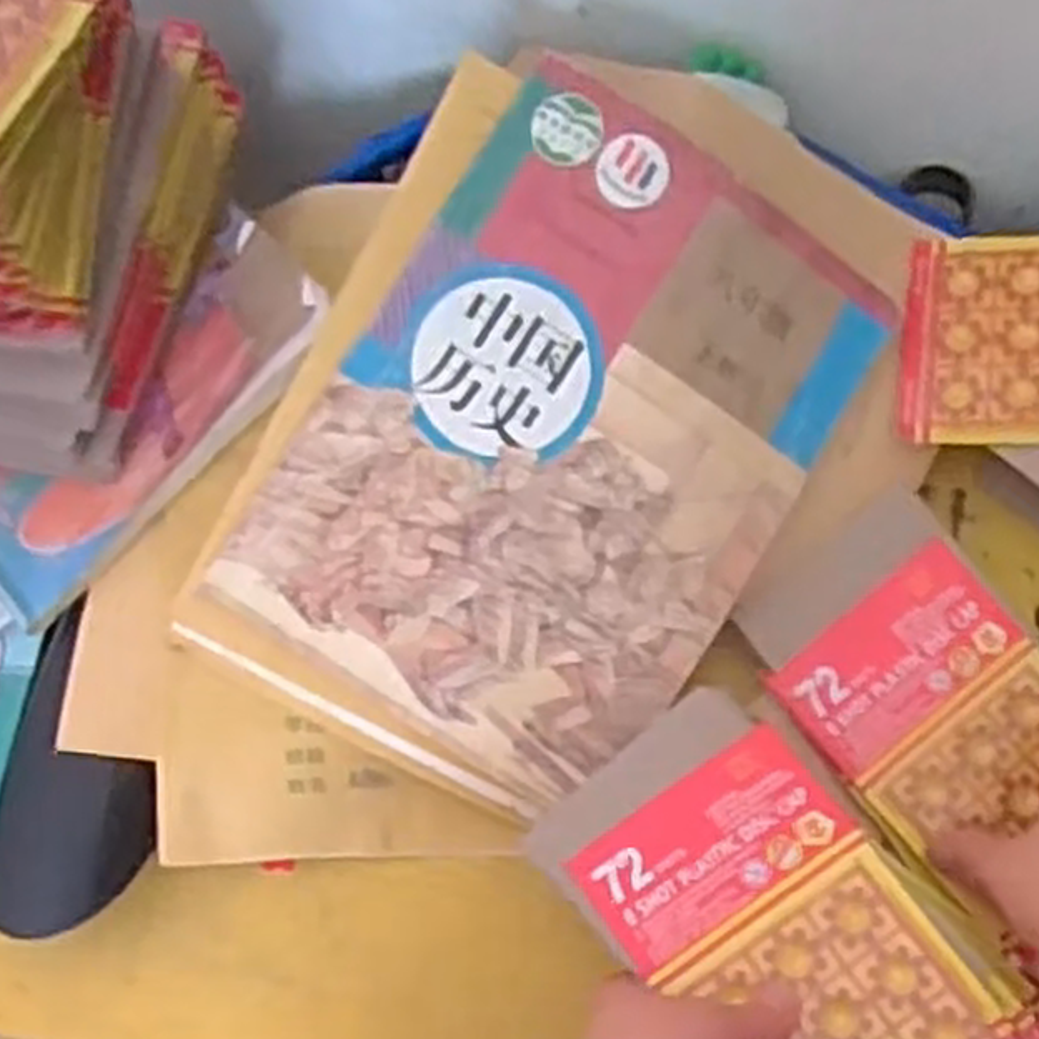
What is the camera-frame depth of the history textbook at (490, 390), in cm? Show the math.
Opposite edges: (707, 153), (365, 741)
True size parallel to the image plane ≈ 27.5 cm
Size in the image = sqrt((707 - 365)^2 + (741 - 153)^2) = 680 px
Focal length ≈ 1300 px
Distance = focal length * true size / size in the image = 1300 * 27.5 / 680 = 52.6 cm
